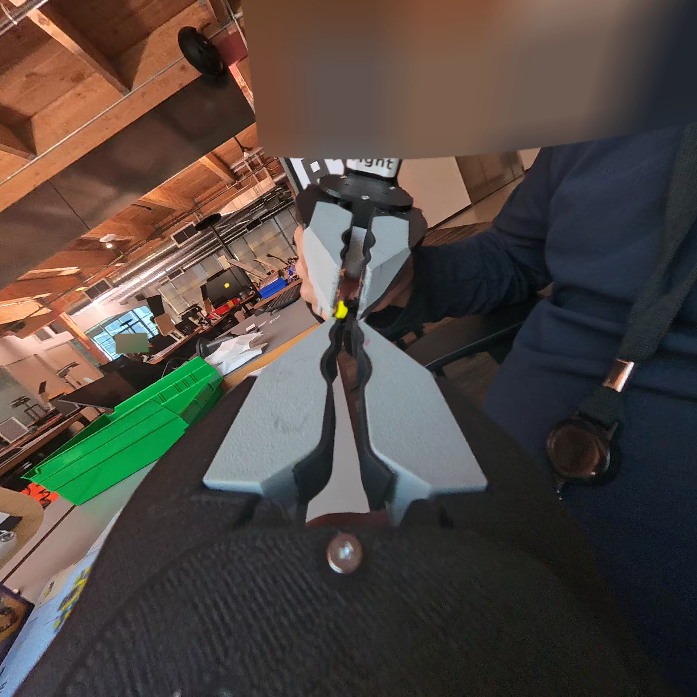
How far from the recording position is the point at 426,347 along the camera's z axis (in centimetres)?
45.9

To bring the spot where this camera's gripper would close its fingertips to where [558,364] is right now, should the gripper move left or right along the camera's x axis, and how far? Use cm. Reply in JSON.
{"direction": "right", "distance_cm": 12.9}

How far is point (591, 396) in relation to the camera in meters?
0.157

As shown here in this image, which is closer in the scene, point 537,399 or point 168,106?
point 537,399

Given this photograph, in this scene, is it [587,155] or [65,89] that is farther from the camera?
[65,89]

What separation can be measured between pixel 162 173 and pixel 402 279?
4378 millimetres

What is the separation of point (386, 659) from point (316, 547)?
17 millimetres

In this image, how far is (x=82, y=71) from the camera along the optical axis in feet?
9.640

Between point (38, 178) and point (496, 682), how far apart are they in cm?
511.7

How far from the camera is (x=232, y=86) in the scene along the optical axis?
127.43 inches

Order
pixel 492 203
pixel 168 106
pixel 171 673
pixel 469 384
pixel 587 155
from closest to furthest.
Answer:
pixel 171 673 → pixel 587 155 → pixel 469 384 → pixel 168 106 → pixel 492 203

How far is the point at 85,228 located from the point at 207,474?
4.900m

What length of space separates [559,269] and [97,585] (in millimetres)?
279

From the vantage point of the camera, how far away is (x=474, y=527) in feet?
0.187

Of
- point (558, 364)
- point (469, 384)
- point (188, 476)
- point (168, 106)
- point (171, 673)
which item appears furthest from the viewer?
point (168, 106)

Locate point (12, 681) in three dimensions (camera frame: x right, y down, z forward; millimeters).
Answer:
(-273, 271, 237)

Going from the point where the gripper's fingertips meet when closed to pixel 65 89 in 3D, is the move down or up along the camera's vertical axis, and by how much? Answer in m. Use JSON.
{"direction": "up", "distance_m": 2.653}

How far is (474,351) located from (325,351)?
1.193 feet

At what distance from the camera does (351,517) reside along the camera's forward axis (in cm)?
20.0

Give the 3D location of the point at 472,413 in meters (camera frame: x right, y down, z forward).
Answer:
(0.035, 0.018, 0.082)

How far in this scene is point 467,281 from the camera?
341 mm

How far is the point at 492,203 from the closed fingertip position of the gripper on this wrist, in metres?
5.502

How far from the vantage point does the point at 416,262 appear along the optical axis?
0.323 metres

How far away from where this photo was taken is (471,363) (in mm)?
1517

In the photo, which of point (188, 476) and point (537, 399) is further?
point (537, 399)

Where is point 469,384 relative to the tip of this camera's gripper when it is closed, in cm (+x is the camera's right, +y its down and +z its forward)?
(57.7, 18.9, 124.2)

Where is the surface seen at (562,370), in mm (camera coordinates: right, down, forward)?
(130, 14, 178)
